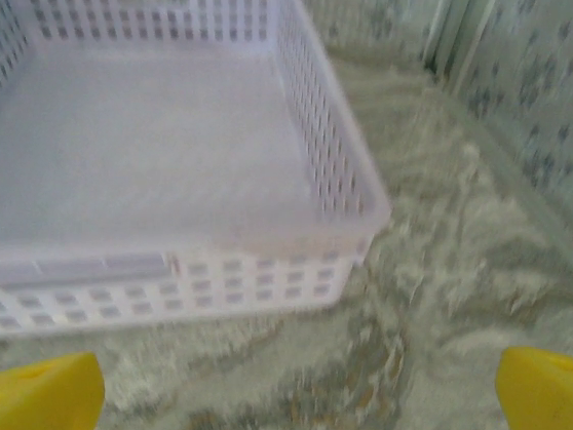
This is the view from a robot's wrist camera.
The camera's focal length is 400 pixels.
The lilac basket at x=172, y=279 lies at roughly 0.18 m from the camera.
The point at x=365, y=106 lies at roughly 0.38 m from the camera.
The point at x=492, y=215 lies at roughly 0.29 m from the camera.
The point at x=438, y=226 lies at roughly 0.28 m from the camera.
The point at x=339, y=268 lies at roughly 0.19 m from the camera.
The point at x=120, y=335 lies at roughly 0.21 m from the camera.
